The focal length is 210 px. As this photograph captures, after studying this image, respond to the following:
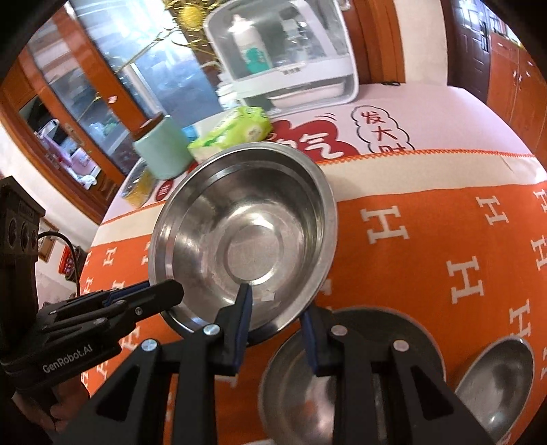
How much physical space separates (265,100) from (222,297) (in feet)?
1.28

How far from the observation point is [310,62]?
0.911 ft

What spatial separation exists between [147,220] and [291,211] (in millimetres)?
337

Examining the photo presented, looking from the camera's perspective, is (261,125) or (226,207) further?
(261,125)

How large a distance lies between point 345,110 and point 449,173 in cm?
24.1

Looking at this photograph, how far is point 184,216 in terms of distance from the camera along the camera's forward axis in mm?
179

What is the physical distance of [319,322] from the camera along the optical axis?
88 mm

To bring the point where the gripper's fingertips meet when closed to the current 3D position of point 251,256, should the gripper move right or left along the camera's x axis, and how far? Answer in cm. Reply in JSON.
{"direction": "left", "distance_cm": 2.1}

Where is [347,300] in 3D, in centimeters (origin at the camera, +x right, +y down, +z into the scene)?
(6.9, 6.1, 18.4)

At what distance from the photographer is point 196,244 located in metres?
0.18

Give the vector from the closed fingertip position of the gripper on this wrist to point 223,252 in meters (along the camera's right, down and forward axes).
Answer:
(-0.047, -0.021, 0.056)

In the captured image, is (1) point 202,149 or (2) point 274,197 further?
(1) point 202,149

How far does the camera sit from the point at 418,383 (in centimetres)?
4.8

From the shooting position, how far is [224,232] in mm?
191

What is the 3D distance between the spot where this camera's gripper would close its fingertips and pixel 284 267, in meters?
0.03

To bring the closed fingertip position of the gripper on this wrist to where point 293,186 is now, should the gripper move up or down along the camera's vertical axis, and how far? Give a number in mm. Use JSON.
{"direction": "up", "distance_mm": 74}

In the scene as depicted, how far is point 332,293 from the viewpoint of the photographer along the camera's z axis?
7.56 inches

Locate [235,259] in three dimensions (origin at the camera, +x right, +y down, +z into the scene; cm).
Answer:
(-3.4, 2.0, 18.0)

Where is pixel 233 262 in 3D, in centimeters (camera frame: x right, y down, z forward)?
(-3.6, 2.3, 18.0)

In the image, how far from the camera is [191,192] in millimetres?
178

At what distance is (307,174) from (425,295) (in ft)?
0.52

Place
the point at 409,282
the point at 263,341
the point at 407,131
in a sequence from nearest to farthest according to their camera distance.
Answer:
the point at 263,341
the point at 409,282
the point at 407,131

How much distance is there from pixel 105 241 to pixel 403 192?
0.63 m

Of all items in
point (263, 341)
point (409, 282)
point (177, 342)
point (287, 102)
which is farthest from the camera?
point (287, 102)

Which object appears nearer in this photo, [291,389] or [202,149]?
[291,389]

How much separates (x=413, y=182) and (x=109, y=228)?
653 mm

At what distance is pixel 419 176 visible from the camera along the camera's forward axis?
22.1 centimetres
